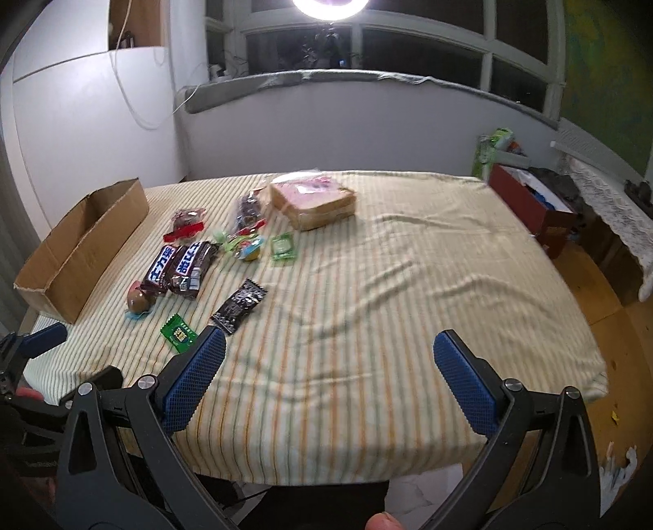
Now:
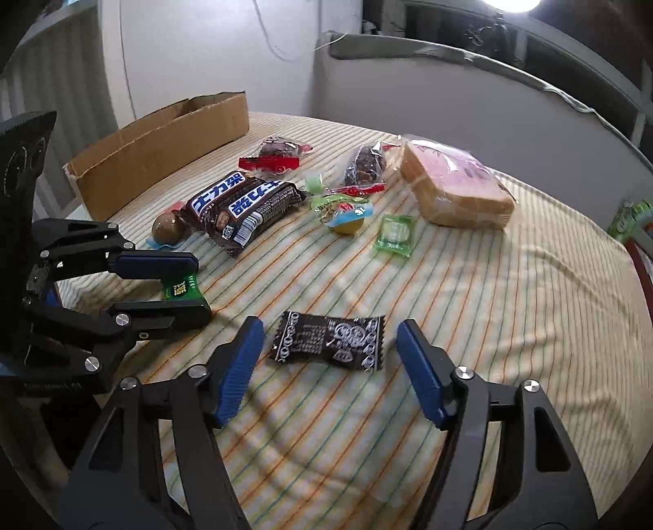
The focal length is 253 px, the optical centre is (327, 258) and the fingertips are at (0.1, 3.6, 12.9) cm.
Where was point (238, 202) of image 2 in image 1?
[180, 265]
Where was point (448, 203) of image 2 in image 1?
[306, 215]
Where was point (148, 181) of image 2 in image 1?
[95, 275]
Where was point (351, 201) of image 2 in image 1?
[248, 238]
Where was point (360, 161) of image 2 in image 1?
[243, 210]
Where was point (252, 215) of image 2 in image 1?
[194, 270]
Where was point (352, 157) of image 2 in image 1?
[237, 208]
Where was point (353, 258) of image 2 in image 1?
[263, 271]
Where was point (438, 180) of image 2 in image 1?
[297, 203]
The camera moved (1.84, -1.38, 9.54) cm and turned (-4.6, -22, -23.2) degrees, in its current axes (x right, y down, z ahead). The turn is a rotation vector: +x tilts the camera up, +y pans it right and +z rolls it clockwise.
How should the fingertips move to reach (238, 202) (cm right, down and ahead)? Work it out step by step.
Match in image 1: (180, 265)
Lens distortion: too large to triangulate
Depth by eye ≈ 16.5 cm
Right of the camera ≈ -6.2 cm
Down from the camera ≈ -3.9 cm
Offset = (right, down, depth) - fingertips = (-6.2, -3.9, 16.5) - (0.1, 3.6, 12.9) = (-6.3, -7.5, 3.6) cm
Between the fingers? no
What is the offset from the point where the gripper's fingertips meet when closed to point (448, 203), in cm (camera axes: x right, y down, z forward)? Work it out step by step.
Match in image 1: (306, 215)
Lens distortion: too large to triangulate
Depth by eye ≈ 16.4 cm
Right of the camera ≈ 8.7 cm
Down from the camera ≈ -4.0 cm
Offset = (right, down, depth) - fingertips = (8.7, -4.0, 16.4) - (0.1, 3.6, 12.9) = (8.6, -7.6, 3.5) cm
Between the fingers? no
